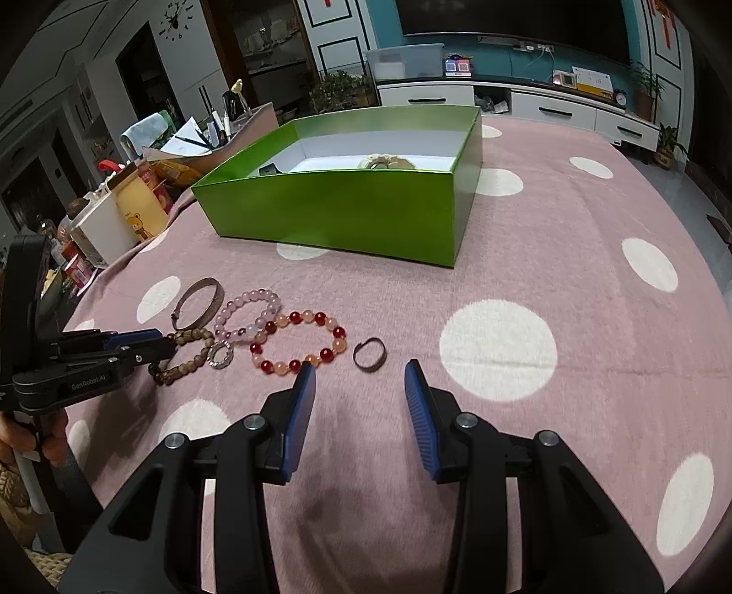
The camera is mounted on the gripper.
1. distance camera point (x=337, y=405)
(in m) Roughly is fine. Leave out the unit.
0.15
2. distance camera point (x=210, y=98)
(in m) Roughly is fine. Leave out the unit.
1.96
3. distance camera point (x=389, y=424)
(in m) Roughly is fine. Leave out the unit.
0.13
4. distance camera point (x=347, y=277)
(in m) Roughly is fine. Leave out the unit.
0.21
